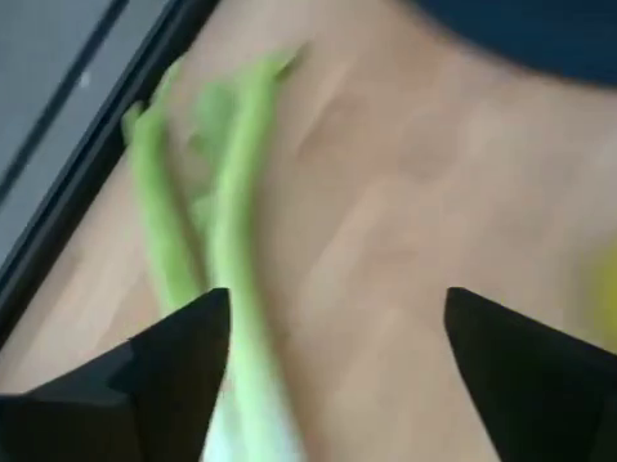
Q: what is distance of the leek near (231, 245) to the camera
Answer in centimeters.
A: Approximately 21.5 centimeters.
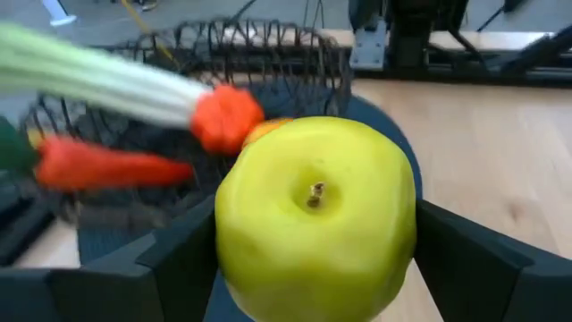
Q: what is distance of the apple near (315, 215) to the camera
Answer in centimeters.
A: Approximately 8.0 centimeters.
